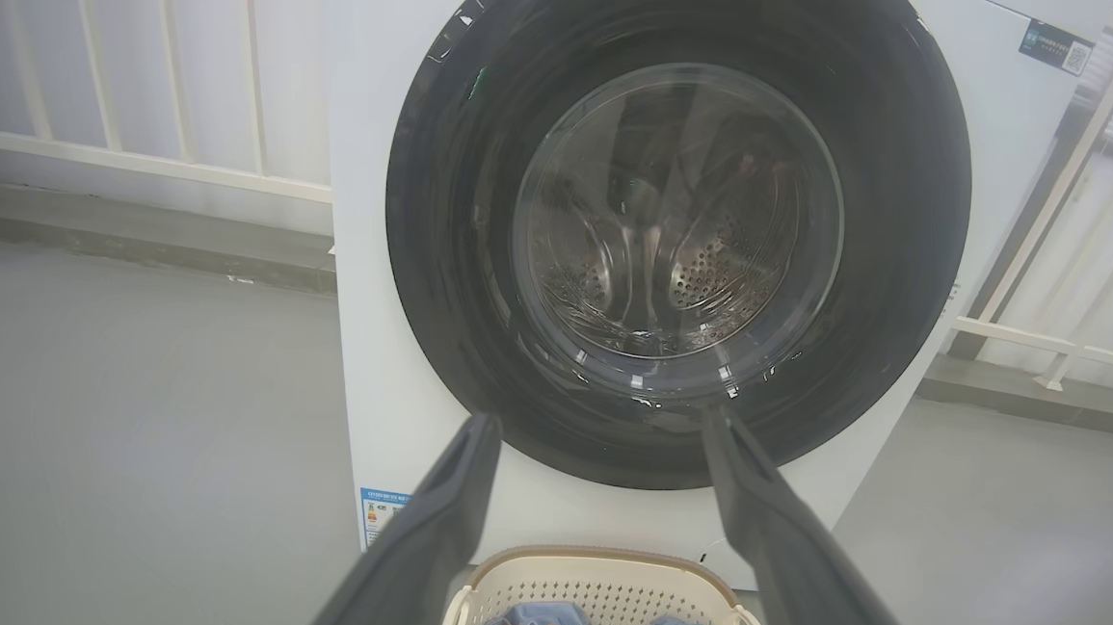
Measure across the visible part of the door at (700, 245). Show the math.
True size ≈ 46.2 cm
Opposite edges: (389, 245), (964, 245)
Size in the image = 964 − 389 = 575 px
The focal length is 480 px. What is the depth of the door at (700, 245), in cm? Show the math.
Distance from the camera = focal length × true size ÷ size in the image = 480 × 46.2 ÷ 575 = 38.6 cm
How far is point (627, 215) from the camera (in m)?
0.445
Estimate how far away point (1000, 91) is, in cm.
36.8
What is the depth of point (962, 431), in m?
1.207
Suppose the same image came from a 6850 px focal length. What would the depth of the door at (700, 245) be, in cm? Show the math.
Distance from the camera = focal length × true size ÷ size in the image = 6850 × 46.2 ÷ 575 = 550.4 cm
